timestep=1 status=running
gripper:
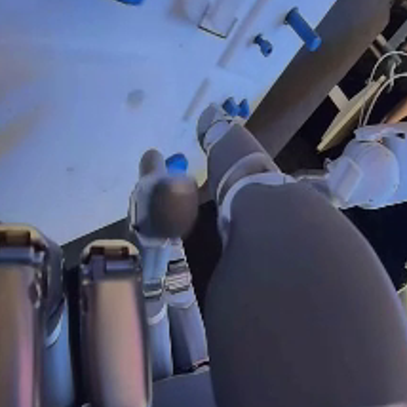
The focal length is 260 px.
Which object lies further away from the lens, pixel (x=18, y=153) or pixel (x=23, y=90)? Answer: pixel (x=18, y=153)
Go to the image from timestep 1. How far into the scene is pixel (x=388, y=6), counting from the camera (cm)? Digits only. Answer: 44
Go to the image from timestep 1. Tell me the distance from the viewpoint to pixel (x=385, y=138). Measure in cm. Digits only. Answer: 33
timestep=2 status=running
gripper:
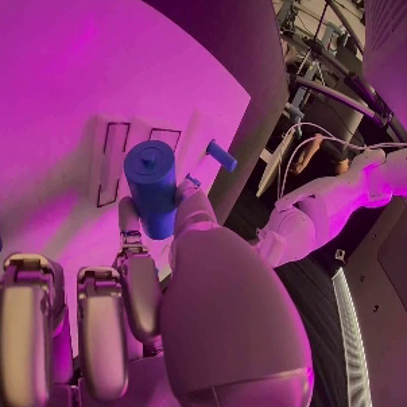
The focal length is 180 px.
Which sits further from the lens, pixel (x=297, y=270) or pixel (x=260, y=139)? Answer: pixel (x=297, y=270)
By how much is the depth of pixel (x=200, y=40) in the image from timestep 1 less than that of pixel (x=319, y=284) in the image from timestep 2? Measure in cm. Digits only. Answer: 181
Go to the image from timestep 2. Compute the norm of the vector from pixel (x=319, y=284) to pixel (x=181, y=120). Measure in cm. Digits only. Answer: 253
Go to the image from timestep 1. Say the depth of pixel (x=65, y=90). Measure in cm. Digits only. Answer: 15
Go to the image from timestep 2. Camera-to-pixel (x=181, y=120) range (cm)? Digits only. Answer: 18
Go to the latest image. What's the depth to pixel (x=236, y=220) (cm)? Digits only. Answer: 185
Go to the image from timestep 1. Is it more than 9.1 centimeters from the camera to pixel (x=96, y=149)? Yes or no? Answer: Yes.
